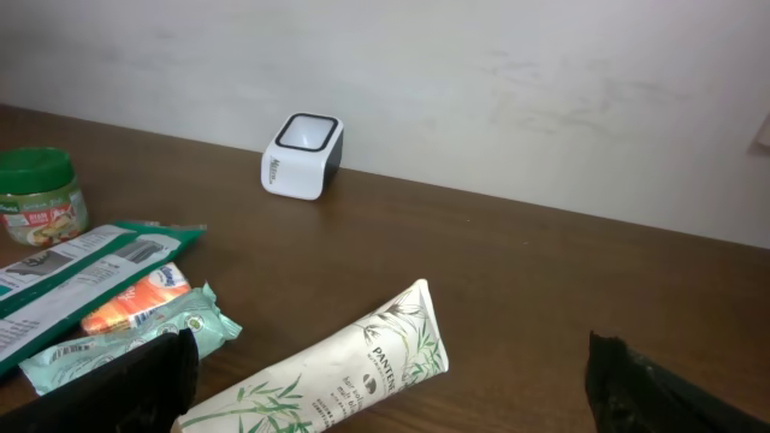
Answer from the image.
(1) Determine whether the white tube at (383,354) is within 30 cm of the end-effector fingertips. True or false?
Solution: true
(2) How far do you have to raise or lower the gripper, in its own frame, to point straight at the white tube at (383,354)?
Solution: down: 12.1 cm
